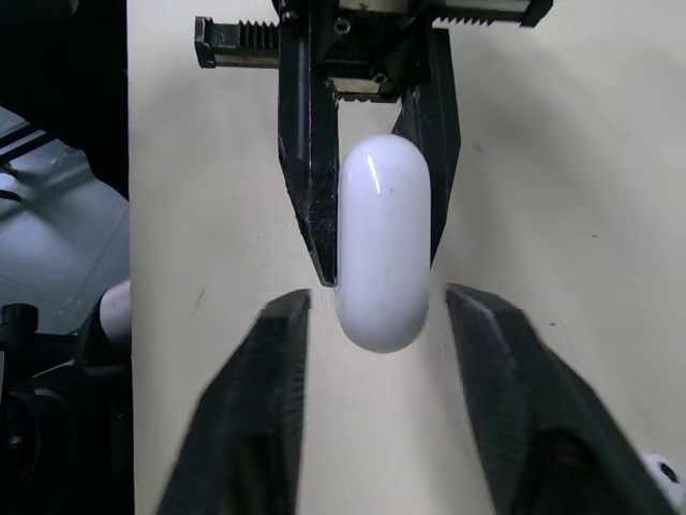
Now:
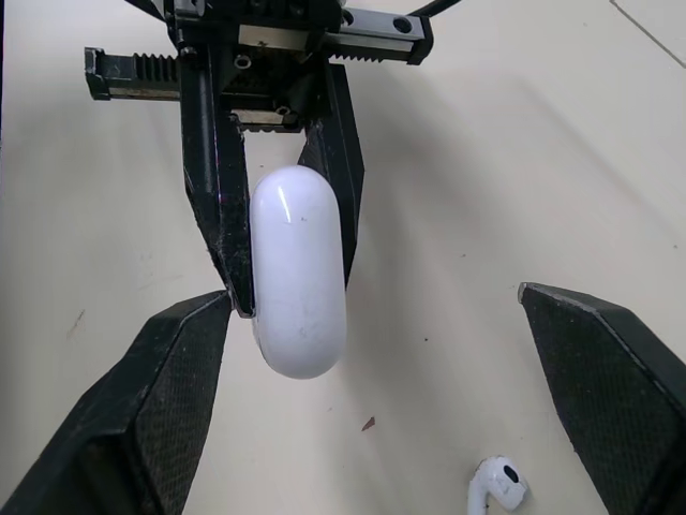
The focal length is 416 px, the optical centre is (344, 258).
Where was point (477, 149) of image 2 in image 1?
[604, 123]
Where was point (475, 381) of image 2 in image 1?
[611, 371]
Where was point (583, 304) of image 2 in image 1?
on the gripper
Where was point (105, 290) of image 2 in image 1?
[225, 268]
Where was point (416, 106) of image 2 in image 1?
[533, 81]
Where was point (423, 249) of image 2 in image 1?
[547, 230]
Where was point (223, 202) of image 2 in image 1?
moved
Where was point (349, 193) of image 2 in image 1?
moved
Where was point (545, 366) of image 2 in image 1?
on the gripper
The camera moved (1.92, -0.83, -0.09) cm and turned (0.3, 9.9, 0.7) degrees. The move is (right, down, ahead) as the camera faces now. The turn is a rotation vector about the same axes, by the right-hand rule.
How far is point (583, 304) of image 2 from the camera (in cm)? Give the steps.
Match in image 1: it moves with the camera, so can't triangulate
Depth ≈ 7.8 cm
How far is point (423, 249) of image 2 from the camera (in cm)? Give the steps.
Match in image 1: (547, 230)
Lens distortion: small
With the camera's turn undone = (547, 230) rotated by (-0.3, -9.9, -0.7) degrees = (464, 232)
Shift in x = 464 - 423 = 41 px
Pixels from centre = 464 - 344 = 120 px
Depth = (focal length · move right - pixels from centre · move ahead) / shift = (416 · 1.92 - 120 · (-0.09)) / 41 = (798.72 - (-10.8)) / 41 = 809.52 / 41 = 19.7 cm
